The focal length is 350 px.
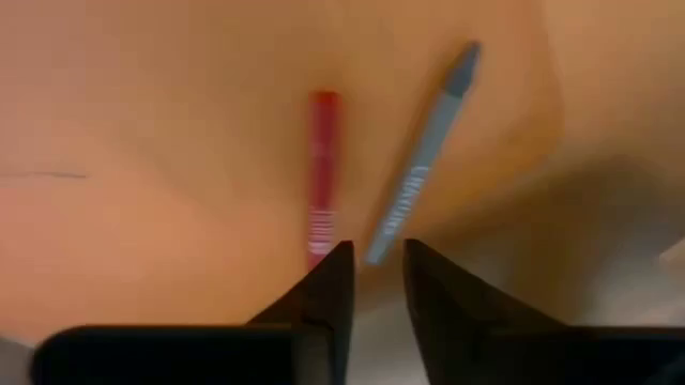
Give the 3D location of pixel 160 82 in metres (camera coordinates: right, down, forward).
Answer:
(-0.049, -0.030, 0.091)

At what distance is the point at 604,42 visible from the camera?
0.10 m

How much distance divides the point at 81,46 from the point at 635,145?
0.18 meters

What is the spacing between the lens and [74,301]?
0.454ft

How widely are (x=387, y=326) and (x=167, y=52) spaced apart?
15.0cm

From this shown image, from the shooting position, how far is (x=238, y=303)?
153 millimetres

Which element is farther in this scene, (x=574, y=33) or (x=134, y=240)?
(x=134, y=240)

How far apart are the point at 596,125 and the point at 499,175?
3.6 centimetres

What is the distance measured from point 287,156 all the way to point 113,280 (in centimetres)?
8.9

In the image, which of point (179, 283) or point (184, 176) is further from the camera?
point (179, 283)

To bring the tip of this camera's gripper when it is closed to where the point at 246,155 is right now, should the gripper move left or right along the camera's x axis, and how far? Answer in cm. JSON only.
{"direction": "left", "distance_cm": 4.1}

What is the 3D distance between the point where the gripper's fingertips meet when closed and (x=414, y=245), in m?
0.01

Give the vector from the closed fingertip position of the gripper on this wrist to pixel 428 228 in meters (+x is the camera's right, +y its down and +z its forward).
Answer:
(0.023, -0.005, 0.031)

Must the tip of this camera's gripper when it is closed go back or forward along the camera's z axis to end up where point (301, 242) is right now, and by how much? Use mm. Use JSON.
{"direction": "forward", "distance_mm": 26}

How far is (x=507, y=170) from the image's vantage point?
12.7 cm

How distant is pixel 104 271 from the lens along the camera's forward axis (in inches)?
5.13

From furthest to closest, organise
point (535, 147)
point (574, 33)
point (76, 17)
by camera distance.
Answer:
point (535, 147), point (574, 33), point (76, 17)

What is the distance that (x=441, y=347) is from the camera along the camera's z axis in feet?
0.25

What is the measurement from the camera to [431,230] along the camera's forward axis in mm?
141

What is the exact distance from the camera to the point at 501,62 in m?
0.10

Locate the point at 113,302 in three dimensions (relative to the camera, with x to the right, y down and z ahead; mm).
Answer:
(-96, 45, 142)

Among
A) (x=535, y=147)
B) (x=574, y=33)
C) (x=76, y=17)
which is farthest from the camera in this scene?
(x=535, y=147)

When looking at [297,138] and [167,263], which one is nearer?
[297,138]

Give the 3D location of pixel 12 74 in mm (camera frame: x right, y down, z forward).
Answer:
(-82, -30, 85)

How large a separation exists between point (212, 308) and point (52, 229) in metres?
0.07

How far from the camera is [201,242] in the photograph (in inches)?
5.05
